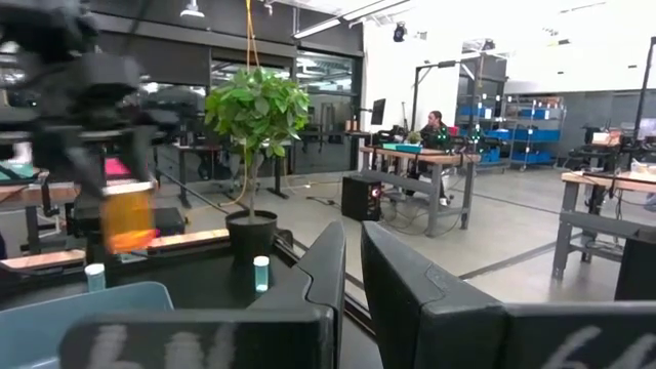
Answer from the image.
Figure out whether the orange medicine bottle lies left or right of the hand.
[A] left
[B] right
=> [A] left
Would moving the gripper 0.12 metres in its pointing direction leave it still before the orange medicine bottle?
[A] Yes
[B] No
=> [A] Yes
